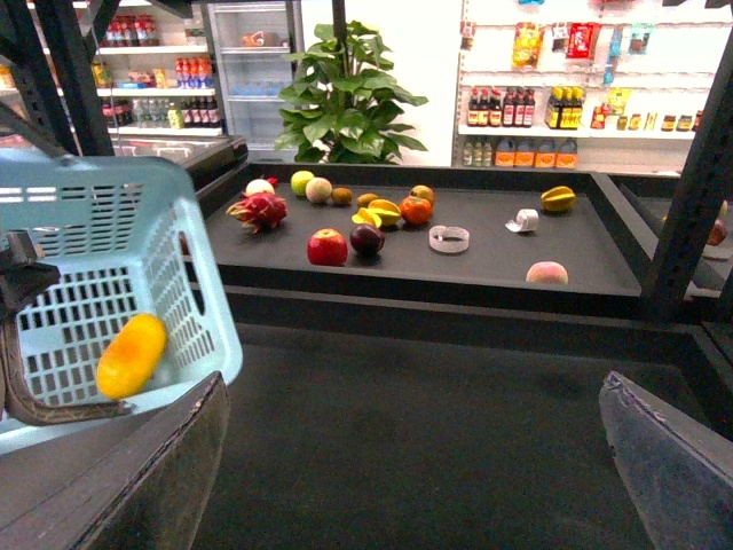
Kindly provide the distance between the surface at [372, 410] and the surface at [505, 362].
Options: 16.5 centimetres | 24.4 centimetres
24.4 centimetres

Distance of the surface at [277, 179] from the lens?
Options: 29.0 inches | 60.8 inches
60.8 inches

